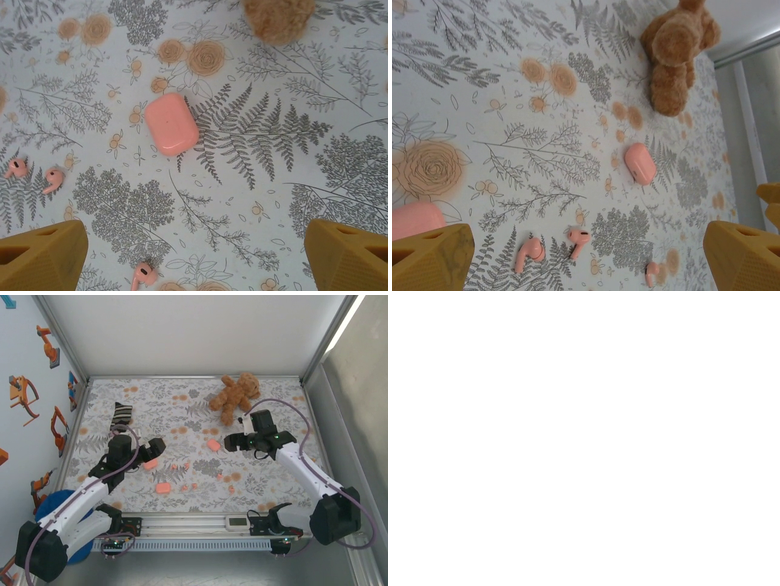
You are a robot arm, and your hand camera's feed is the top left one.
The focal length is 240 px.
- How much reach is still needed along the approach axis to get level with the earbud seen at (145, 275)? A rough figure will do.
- roughly 8 centimeters
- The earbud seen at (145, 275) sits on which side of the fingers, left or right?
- left
